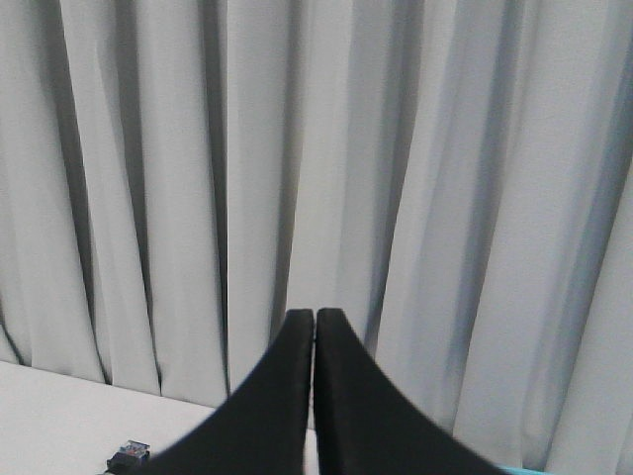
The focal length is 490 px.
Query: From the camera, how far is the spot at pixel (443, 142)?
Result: The camera is 54.2 centimeters from the spot at pixel (443, 142).
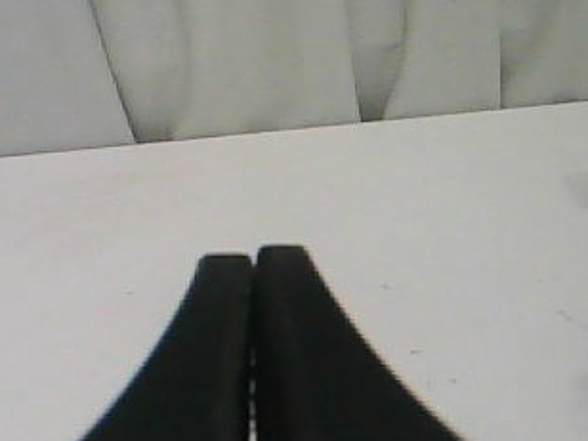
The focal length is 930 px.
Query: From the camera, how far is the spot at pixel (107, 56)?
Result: The camera is 67.7 centimeters from the spot at pixel (107, 56).
